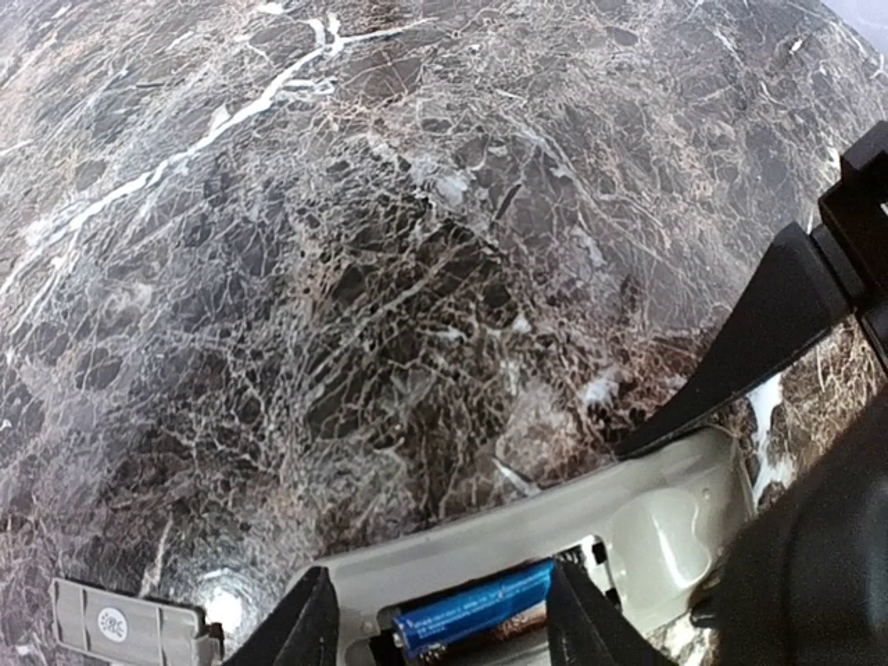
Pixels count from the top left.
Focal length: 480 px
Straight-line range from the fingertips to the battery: 1.1 cm.
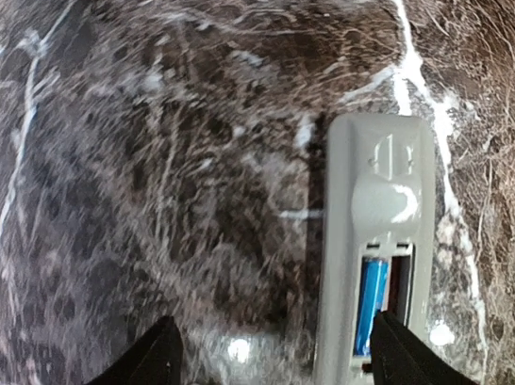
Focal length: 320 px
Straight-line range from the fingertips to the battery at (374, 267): 5.0 cm.
